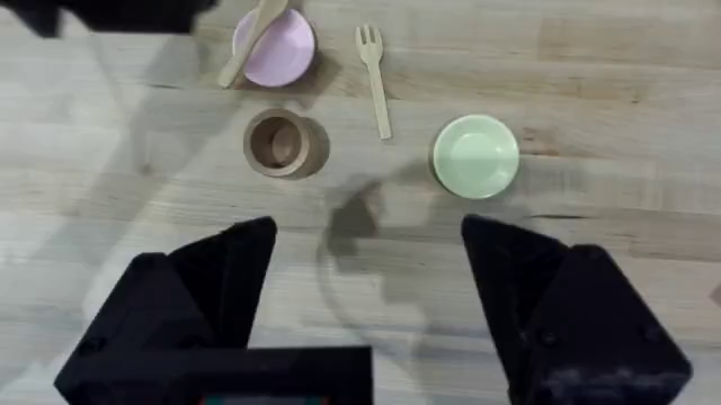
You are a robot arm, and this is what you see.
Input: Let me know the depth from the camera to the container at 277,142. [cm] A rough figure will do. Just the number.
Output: 39
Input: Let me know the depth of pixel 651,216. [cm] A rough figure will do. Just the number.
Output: 39
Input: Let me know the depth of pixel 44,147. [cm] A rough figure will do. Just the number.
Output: 41
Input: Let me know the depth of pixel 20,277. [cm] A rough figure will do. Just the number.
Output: 41
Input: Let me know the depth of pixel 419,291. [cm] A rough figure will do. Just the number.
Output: 40
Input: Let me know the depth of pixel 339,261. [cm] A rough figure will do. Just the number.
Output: 40
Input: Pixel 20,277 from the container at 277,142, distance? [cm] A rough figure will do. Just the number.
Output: 30
